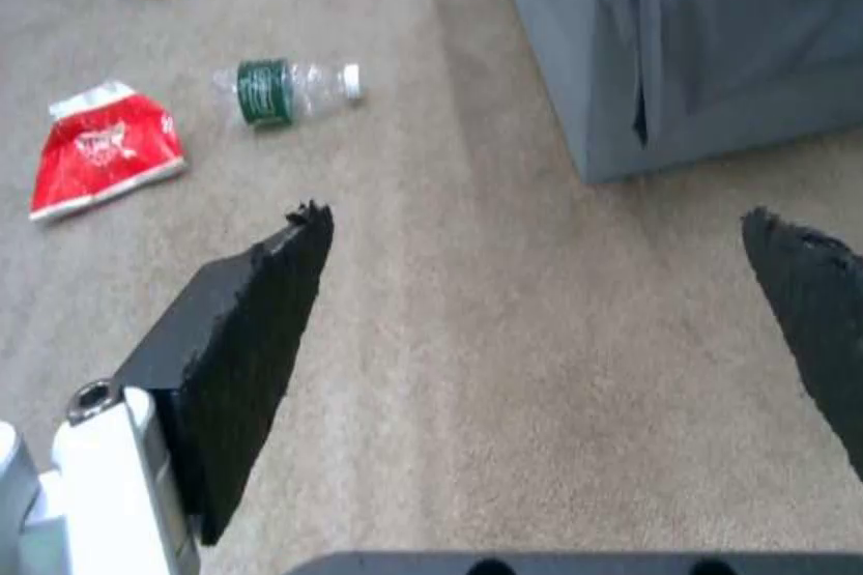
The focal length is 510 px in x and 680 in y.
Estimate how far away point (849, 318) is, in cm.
8.9
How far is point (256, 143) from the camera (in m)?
0.652
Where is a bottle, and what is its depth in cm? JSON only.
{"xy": [267, 91], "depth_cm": 62.9}
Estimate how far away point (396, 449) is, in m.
0.415
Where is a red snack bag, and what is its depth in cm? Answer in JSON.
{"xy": [112, 143], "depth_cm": 60.4}
